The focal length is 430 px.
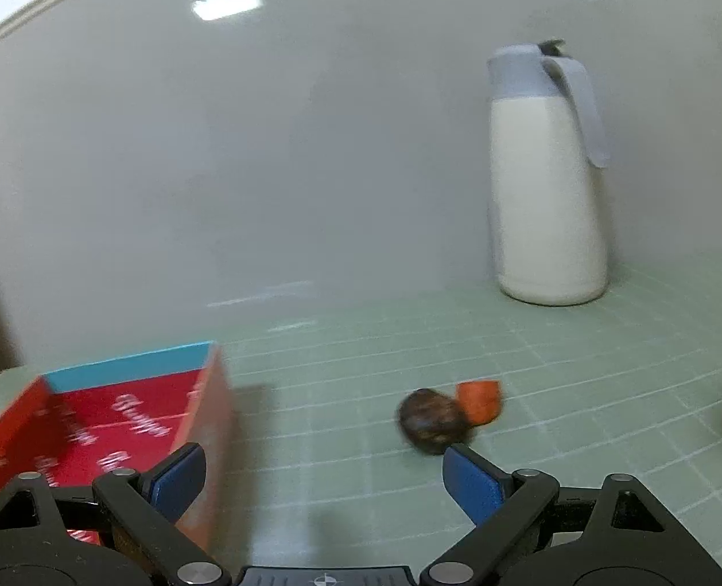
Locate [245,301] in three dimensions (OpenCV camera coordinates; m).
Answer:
(-0.145, 0.009, 0.528)

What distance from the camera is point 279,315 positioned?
1.753 feet

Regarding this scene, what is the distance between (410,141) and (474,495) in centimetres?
44.4

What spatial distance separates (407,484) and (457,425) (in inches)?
1.72

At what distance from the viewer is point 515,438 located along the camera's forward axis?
236mm

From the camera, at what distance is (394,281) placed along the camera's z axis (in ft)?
1.731

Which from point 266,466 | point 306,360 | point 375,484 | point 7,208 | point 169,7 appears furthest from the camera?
point 7,208

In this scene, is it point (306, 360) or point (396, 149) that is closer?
point (306, 360)

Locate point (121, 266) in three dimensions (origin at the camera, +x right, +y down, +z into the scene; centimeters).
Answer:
(-31.6, -4.2, 50.8)

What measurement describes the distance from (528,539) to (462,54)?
51.8 cm

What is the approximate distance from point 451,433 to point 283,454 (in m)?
0.107

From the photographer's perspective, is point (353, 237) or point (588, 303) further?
point (353, 237)

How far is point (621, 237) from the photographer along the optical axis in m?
0.516

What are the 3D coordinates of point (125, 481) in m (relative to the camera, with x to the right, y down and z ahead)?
(-0.055, 0.043, 0.083)

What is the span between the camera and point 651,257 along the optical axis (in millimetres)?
515

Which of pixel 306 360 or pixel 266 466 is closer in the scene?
pixel 266 466

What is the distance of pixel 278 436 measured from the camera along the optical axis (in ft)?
0.900

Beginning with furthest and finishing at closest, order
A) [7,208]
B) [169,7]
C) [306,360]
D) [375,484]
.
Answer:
[7,208] > [169,7] > [306,360] > [375,484]

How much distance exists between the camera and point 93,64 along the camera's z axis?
0.429m

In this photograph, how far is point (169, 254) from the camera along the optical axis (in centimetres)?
50.7

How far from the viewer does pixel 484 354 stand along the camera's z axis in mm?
340

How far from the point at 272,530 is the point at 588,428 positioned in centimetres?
19.5

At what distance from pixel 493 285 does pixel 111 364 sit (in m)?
0.411
